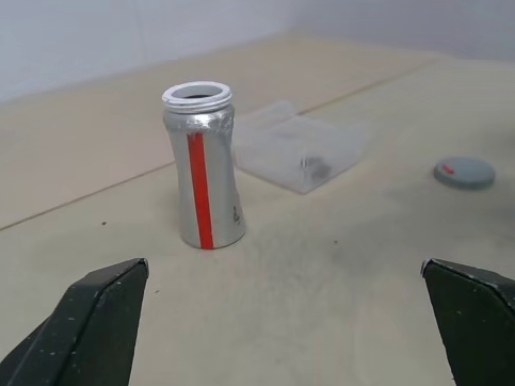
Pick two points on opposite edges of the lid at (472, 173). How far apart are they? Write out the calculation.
Physical size ≈ 5.0 cm
Opposite edges: (433, 170), (495, 175)
Size in pixels = √((495 − 433)² + (175 − 170)²) = 62 px
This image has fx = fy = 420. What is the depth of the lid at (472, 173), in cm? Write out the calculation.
Depth = focal length × physical size / size in pixels = 420 × 5.0 / 62 = 33.9 cm
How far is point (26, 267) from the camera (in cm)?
28.6
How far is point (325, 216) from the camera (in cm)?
32.4
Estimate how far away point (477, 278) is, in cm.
8.2
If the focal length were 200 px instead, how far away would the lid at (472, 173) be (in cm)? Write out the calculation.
Depth = focal length × physical size / size in pixels = 200 × 5.0 / 62 = 16.1 cm
